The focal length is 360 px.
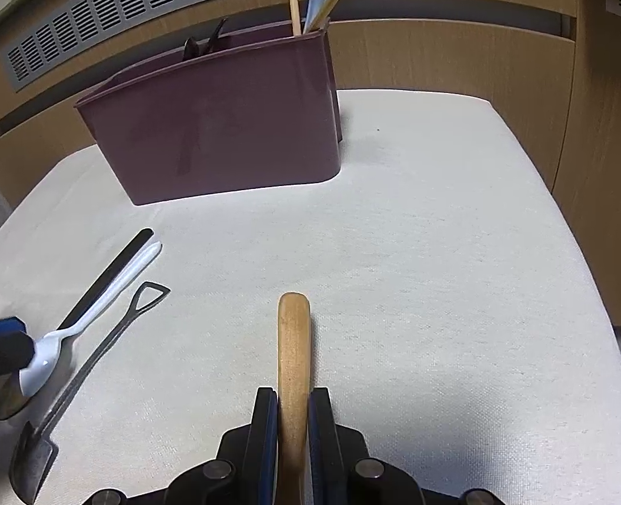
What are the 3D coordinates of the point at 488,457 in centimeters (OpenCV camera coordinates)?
(6.8, 7.3, 10.7)

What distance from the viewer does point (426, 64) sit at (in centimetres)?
34.0

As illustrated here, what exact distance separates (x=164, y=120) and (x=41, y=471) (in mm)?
227

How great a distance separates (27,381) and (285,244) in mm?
167

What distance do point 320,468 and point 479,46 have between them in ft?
1.323

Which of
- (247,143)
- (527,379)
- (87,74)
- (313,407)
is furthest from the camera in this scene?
(87,74)

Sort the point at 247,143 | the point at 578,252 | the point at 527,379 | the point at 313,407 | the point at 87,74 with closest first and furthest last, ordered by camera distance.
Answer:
the point at 313,407
the point at 527,379
the point at 578,252
the point at 247,143
the point at 87,74

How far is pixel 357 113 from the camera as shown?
1.084ft

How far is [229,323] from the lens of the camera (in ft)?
0.570

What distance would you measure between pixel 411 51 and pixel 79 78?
1.399 feet

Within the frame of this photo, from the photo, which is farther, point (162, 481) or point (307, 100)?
point (307, 100)

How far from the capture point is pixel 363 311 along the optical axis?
0.546ft

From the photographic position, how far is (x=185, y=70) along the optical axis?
19.6cm

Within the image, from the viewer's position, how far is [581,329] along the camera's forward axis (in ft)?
0.448

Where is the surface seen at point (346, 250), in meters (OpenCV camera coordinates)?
(0.020, -0.001, 0.198)

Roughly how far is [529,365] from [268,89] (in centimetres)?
20.3

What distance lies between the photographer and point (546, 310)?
0.487 ft

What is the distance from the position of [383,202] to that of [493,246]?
2.91 inches

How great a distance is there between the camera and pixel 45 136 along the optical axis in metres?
0.448

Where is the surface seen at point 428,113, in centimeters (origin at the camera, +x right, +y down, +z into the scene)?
(11.3, -13.6, 31.9)

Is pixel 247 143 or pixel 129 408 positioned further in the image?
pixel 247 143

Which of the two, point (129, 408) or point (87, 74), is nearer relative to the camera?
point (129, 408)

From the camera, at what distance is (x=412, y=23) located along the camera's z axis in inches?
12.30
